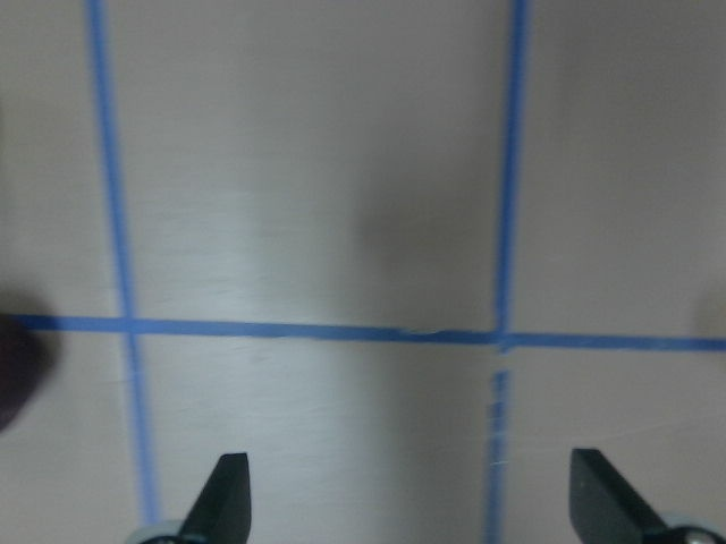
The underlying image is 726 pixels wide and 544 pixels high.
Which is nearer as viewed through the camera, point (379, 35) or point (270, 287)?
point (379, 35)

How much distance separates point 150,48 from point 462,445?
0.322 metres

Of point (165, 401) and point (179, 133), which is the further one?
point (165, 401)

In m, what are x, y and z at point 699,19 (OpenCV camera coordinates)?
(0.189, -0.143, 0.297)

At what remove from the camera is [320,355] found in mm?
350

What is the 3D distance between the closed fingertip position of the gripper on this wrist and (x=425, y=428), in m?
0.210

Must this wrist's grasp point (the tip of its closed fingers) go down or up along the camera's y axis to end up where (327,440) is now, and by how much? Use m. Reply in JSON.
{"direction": "down", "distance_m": 0.060}

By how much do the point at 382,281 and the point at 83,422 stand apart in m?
0.231

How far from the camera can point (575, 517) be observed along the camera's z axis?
14.3cm

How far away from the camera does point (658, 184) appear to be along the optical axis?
31.9 cm

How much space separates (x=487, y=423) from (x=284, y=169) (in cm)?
21.7

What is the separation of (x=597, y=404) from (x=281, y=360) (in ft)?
0.707

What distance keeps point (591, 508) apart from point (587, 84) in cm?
25.3

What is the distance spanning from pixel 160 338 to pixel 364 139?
186mm

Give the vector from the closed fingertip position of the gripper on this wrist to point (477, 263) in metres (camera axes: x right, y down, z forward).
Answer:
(0.057, -0.063, 0.173)

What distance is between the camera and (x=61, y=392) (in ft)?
1.176

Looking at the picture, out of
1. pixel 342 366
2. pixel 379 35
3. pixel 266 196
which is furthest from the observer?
pixel 342 366

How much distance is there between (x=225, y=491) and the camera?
12.5cm

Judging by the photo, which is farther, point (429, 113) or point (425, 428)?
point (425, 428)

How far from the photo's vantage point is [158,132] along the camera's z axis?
315 millimetres

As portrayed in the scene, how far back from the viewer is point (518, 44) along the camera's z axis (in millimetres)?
301

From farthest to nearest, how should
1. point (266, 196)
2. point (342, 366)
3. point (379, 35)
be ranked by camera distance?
1. point (342, 366)
2. point (266, 196)
3. point (379, 35)

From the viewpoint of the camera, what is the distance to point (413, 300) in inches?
13.37

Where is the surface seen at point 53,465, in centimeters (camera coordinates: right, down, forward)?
(-22.4, 13.9, 37.3)

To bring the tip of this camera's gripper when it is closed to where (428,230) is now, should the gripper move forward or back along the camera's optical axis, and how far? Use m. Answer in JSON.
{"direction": "forward", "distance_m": 0.168}

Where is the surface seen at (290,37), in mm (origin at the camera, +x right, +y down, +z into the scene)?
(-44, -134, 301)

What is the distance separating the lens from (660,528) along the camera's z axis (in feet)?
0.357
